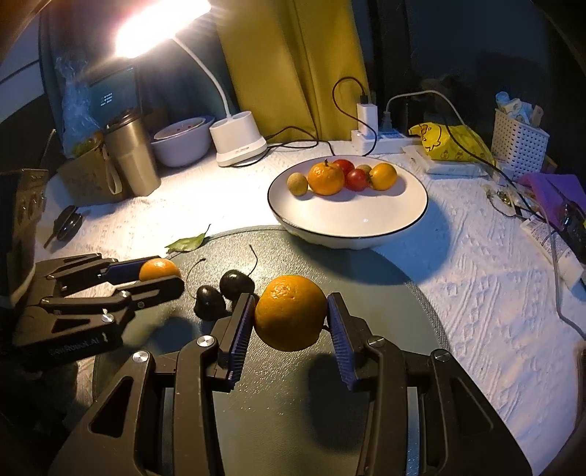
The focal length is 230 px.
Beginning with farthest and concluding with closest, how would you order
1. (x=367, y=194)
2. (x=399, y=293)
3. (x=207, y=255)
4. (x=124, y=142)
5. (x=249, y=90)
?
(x=249, y=90) → (x=124, y=142) → (x=367, y=194) → (x=207, y=255) → (x=399, y=293)

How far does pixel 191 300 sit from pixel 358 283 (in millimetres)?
150

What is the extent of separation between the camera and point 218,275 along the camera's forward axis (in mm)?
208

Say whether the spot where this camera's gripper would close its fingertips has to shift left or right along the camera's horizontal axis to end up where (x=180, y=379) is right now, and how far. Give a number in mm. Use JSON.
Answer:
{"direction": "left", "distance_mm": 35}

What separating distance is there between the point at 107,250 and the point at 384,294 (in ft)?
1.225

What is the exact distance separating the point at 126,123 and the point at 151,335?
335mm

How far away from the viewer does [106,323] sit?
8.0cm

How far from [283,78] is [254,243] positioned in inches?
12.46

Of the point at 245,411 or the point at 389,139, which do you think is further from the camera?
the point at 389,139

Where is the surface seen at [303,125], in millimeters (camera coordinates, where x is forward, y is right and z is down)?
(426, 26, -236)

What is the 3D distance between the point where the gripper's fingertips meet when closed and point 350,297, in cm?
6.4

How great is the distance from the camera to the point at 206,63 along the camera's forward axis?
12.26 inches

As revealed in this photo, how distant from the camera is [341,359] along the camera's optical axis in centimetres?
8.1

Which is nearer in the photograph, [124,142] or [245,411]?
[245,411]

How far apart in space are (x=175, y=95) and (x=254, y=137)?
0.855 ft

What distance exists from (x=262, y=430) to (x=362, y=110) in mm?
442

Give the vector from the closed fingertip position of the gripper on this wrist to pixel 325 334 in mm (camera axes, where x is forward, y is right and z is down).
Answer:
(23, 24, 33)

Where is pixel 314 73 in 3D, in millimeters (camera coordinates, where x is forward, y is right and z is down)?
(328, 44, -302)

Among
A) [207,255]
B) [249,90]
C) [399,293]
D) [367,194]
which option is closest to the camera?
[399,293]

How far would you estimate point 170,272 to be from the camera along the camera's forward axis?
0.154 metres

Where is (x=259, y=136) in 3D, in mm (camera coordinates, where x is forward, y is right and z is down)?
(429, -65, -211)

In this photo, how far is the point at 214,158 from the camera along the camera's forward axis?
43.9 centimetres

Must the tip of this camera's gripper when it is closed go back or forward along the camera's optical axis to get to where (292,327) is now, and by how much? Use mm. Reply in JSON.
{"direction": "back", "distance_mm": 28}

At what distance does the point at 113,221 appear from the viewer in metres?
0.324

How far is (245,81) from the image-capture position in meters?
0.360

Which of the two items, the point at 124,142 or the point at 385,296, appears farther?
the point at 124,142

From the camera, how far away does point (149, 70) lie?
0.354 metres
